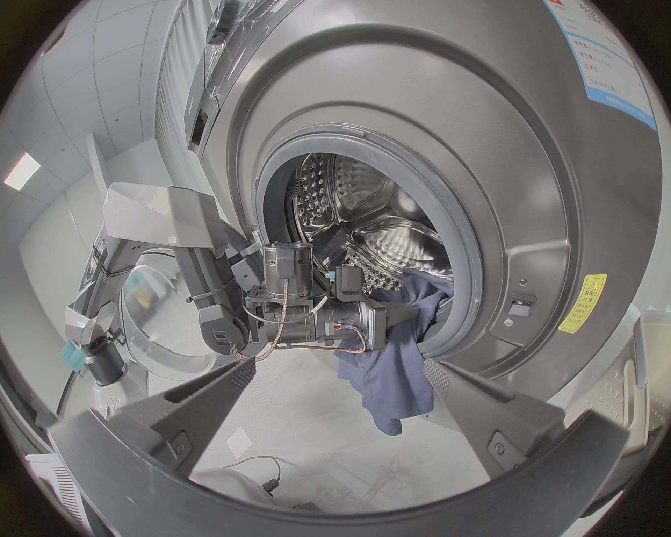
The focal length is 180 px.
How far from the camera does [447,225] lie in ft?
0.358

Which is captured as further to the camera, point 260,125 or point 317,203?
point 317,203

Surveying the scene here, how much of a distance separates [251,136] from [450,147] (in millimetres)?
212

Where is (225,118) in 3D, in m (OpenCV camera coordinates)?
(-0.142, -0.190, 0.168)

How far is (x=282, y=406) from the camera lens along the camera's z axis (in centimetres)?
52.3

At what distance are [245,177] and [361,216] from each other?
1.162 feet

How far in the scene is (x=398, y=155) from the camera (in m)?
0.103

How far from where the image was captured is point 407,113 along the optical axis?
0.279ft

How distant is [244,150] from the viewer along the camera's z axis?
202 millimetres

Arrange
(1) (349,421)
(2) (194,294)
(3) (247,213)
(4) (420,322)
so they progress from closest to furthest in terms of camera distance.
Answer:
(2) (194,294), (4) (420,322), (3) (247,213), (1) (349,421)

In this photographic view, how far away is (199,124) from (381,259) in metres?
0.541

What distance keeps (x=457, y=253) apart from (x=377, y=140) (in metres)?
0.097

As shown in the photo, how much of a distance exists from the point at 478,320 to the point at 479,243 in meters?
0.074

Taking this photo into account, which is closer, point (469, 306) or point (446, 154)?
point (446, 154)

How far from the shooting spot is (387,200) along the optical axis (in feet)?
1.402

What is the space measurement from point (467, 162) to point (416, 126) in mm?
38

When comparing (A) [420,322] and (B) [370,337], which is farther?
(A) [420,322]

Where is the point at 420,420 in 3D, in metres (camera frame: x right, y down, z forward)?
(0.226, 0.410, 0.370)

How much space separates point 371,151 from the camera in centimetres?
11.1

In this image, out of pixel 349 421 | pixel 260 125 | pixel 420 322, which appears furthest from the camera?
pixel 349 421

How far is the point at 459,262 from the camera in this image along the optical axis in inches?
4.66

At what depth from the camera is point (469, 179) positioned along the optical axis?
8.7 cm

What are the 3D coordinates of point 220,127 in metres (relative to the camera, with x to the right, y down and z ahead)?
(-0.160, -0.193, 0.185)
